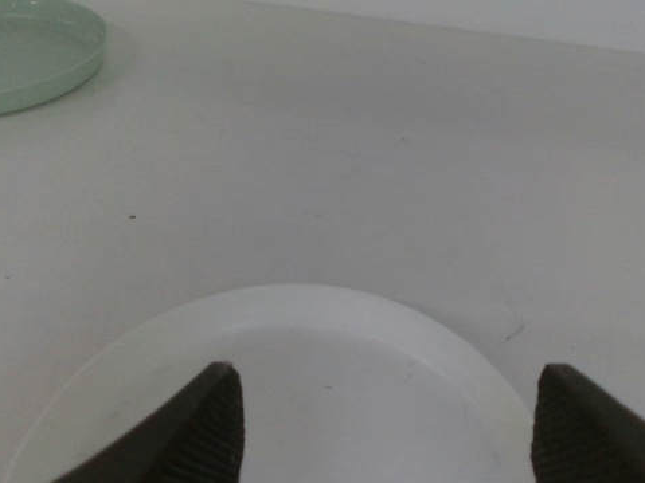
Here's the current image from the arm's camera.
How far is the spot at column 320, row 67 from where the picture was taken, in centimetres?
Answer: 50 centimetres.
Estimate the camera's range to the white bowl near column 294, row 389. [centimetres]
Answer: 25 centimetres.
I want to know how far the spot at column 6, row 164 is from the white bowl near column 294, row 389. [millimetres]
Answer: 238 millimetres.
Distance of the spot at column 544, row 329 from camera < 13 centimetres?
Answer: No.
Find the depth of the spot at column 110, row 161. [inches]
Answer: 15 inches.
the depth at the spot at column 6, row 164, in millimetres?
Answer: 372 millimetres.
